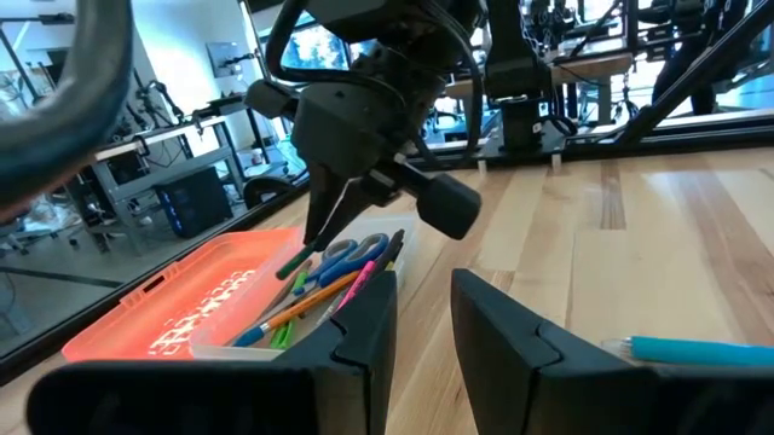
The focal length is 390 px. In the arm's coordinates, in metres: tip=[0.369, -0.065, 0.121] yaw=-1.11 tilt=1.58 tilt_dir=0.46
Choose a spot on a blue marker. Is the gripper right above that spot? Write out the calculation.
Blue marker: at (686, 352)
Going straight down, the gripper lands: below the picture
Offset right in the picture ≈ 0.139 m
Offset up in the picture ≈ 0.082 m
Picture right, in the arm's axes = (cos(yaw), sin(yaw)) = (cos(-1.11), sin(-1.11)) = (0.445, -0.896)
Picture up, in the arm's axes = (-sin(yaw), cos(yaw)) = (0.896, 0.445)
Move = offset right × picture right + offset up × picture up = 0.139 × (0.445, -0.896) + 0.082 × (0.896, 0.445) = (0.135, -0.088) m
New position = tip + move = (0.369, -0.065) + (0.135, -0.088) = (0.504, -0.153) m
Distance to move = √(0.135² + (-0.088)²) = 0.161 m
Lined up (within 0.02 m)? 0.161 ≥ 0.02, so no
